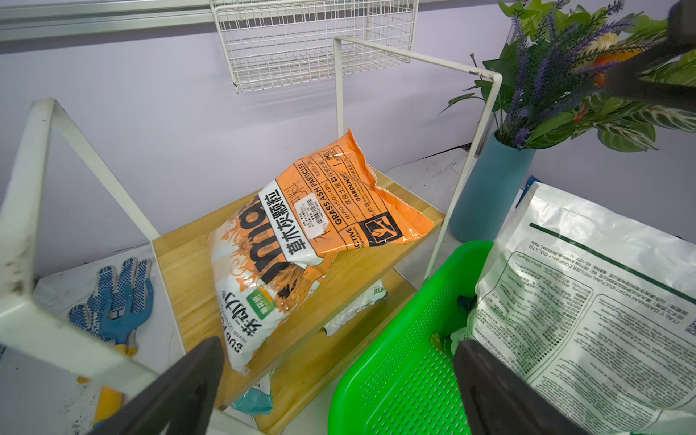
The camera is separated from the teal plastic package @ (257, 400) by 27 cm.
